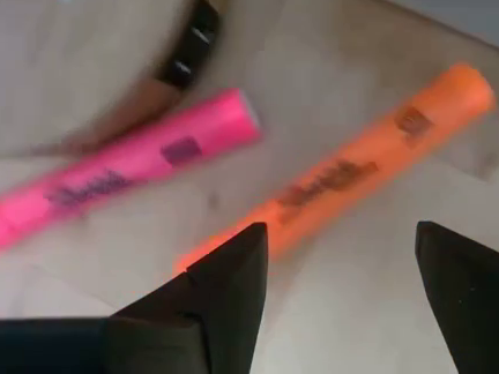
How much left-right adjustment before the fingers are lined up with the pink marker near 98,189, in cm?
I need to move sideways to line up with the pink marker near 98,189, and the move is 8.2 centimeters to the left.
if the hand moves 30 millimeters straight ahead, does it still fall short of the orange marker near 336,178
Nope.
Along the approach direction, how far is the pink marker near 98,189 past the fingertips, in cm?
Counting only the direction the gripper points, the pink marker near 98,189 is ahead of the jaw tips by 2.3 centimeters.
